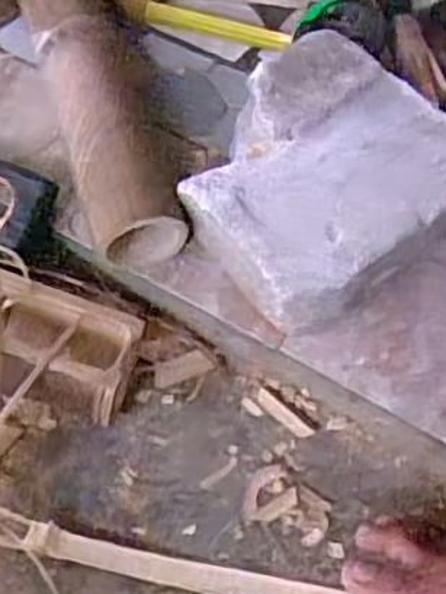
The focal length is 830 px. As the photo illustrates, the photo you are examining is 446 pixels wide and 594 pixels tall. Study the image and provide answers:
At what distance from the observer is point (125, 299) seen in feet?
2.156

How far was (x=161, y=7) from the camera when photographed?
2.444ft

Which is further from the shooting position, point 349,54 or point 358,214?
point 349,54

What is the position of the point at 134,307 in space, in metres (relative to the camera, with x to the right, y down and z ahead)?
(-0.069, 0.007, 0.659)

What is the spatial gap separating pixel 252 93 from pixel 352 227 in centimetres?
16.0

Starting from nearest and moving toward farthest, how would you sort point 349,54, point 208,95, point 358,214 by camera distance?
1. point 358,214
2. point 349,54
3. point 208,95

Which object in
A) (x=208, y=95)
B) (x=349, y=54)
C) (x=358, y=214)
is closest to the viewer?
(x=358, y=214)

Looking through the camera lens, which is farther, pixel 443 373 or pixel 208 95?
pixel 208 95

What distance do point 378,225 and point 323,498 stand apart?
0.197 m

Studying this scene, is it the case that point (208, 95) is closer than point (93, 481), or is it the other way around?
point (93, 481)

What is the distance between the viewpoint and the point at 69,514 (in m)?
0.597

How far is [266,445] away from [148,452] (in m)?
0.086

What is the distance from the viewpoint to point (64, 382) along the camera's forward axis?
577 millimetres

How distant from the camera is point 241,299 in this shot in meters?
0.630

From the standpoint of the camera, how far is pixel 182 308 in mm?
647

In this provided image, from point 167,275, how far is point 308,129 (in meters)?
0.156

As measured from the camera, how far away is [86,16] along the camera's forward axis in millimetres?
701

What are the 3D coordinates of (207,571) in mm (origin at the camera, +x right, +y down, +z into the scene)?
(-10, 180, 573)

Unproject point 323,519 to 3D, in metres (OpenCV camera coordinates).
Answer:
(0.070, 0.154, 0.593)

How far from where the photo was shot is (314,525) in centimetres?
59.0

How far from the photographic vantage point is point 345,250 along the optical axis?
0.575 m

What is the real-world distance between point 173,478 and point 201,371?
0.273 feet
